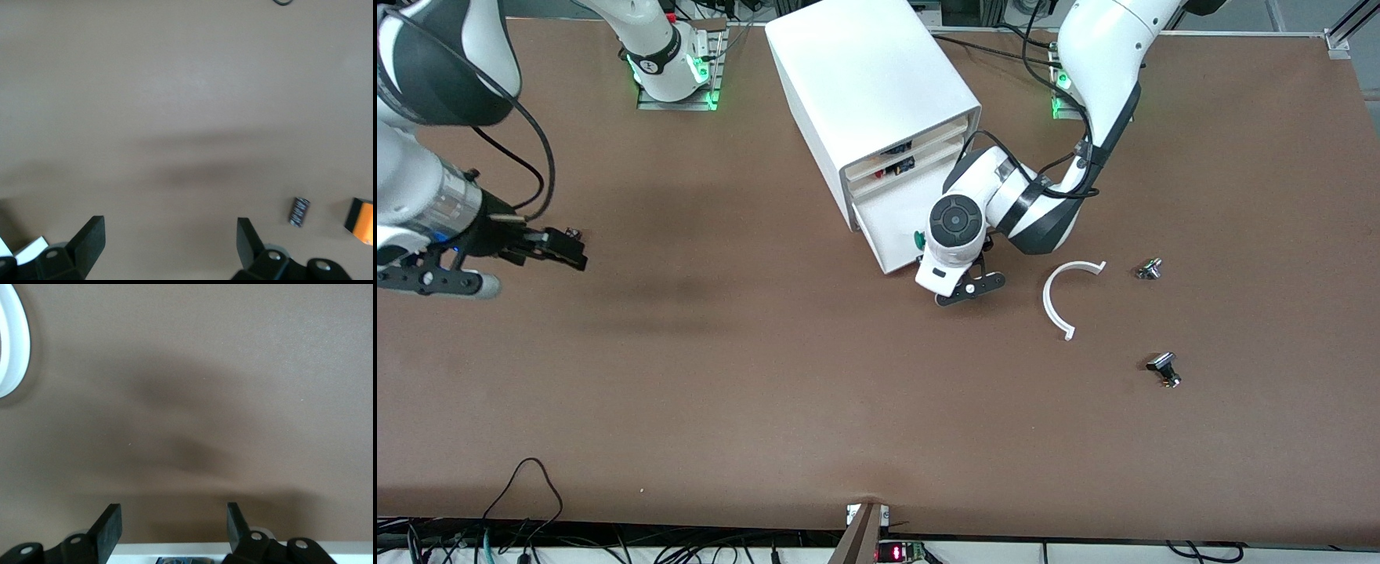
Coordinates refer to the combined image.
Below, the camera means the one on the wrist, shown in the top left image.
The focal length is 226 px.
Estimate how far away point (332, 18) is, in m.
0.461
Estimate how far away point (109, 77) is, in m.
0.503
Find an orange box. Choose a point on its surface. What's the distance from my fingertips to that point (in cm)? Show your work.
Where the fingertips would meet: at (173, 223), depth ≈ 16.4 cm
Orange box: at (363, 227), depth ≈ 47.7 cm
Forward = object depth − fingertip depth = 47.7 − 16.4 = 31.3 cm
Right of the fingertips ≈ 38.4 cm
Down from the fingertips ≈ 12.6 cm
Straight-line distance = √(forward² + right² + down²) = √(31.3² + 38.4² + 12.6²) = 51.1 cm
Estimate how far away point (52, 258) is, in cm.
10.5
